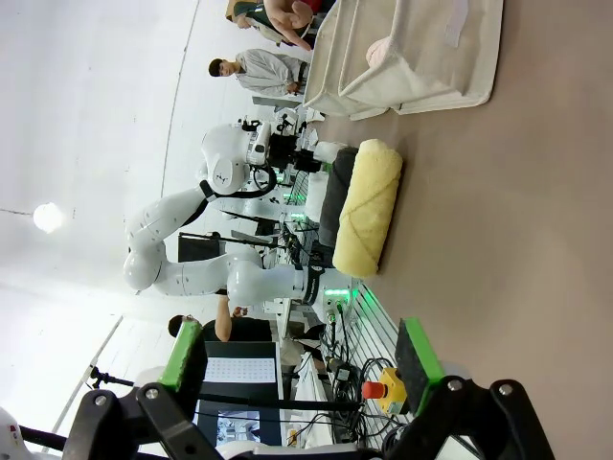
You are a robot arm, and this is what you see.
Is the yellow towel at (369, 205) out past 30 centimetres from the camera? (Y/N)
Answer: Y
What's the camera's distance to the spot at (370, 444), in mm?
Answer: Approximately 777 millimetres.
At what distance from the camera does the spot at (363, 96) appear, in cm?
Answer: Depth: 50.1 centimetres.
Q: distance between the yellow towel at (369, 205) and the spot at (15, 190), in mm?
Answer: Straight line: 5246 millimetres.
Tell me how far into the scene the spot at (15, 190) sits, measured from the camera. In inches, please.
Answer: That's 141.8 inches.
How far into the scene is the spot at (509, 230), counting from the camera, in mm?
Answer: Its depth is about 292 millimetres.
